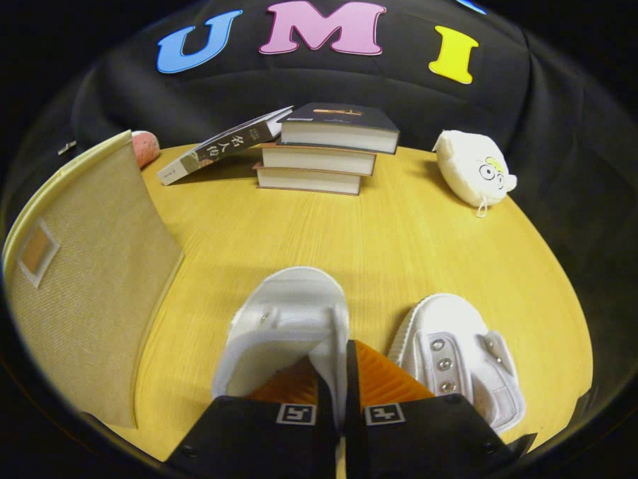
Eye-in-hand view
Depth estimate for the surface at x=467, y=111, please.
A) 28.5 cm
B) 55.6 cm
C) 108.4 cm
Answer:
B
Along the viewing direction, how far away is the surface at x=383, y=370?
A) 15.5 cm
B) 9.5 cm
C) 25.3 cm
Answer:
B
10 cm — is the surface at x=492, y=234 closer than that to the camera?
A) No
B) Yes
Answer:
A
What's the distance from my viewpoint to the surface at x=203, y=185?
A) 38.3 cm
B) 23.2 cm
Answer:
A
